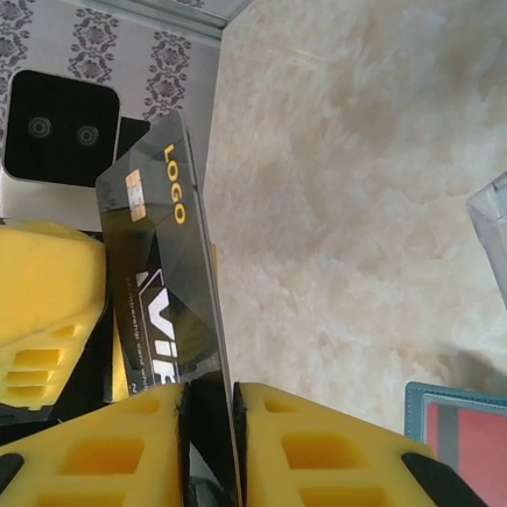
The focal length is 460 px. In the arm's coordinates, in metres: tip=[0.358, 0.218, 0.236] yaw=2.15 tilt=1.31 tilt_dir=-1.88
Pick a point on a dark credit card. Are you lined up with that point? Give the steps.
Dark credit card: pixel (160, 262)
Spot straight below the gripper: (215, 405)
Error right in the picture ≈ 0.001 m
Error up in the picture ≈ 0.029 m
Picture right, in the arm's axes = (cos(yaw), sin(yaw)) = (cos(2.15), sin(2.15)) = (-0.547, 0.837)
Picture up, in the arm's axes = (-sin(yaw), cos(yaw)) = (-0.837, -0.547)
Move = error right × picture right + error up × picture up = 0.001 × (-0.547, 0.837) + 0.029 × (-0.837, -0.547) = (-0.025, -0.015) m
Target = tip + move = (0.358, 0.218) + (-0.025, -0.015) = (0.333, 0.203) m
Length of the move = √((-0.025)² + (-0.015)²) = 0.029 m
Lined up (within 0.02 m)? 0.029 ≥ 0.02, so no
